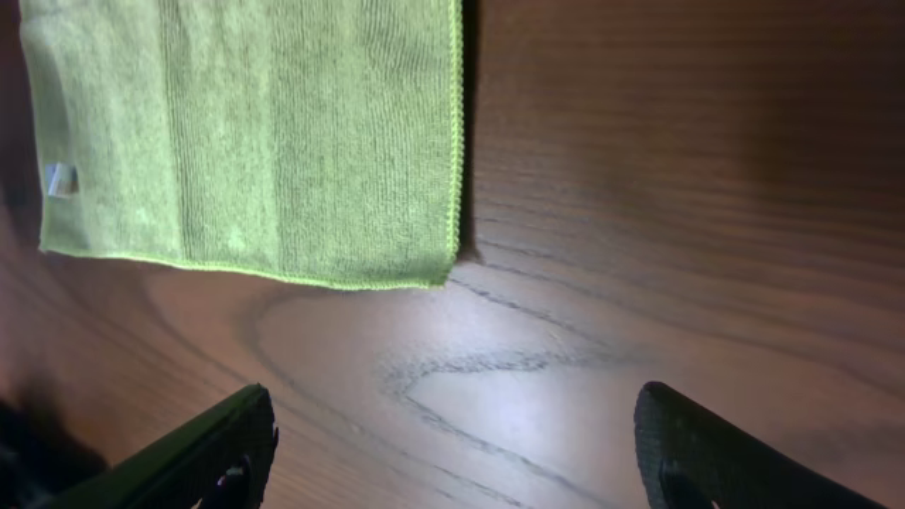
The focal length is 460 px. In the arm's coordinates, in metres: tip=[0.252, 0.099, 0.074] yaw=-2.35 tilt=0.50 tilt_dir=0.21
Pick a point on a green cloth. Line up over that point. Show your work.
Green cloth: pixel (249, 119)
Going straight down, the gripper lands at: (544, 311)
Gap right in the image ≈ -0.142 m
Gap up in the image ≈ 0.076 m
Image right, in the arm's axes = (cos(yaw), sin(yaw)) = (cos(-2.35), sin(-2.35)) = (-0.703, -0.711)
Image up, in the arm's axes = (-sin(yaw), cos(yaw)) = (0.711, -0.703)
Move = gap right × image right + gap up × image up = -0.142 × (-0.703, -0.711) + 0.076 × (0.711, -0.703) = (0.154, 0.048) m
New position = tip + move = (0.252, 0.099) + (0.154, 0.048) = (0.406, 0.147) m
Distance to move = √(0.154² + 0.048²) = 0.161 m
Lined up before moving (within 0.02 m)? 0.161 ≥ 0.02, so no
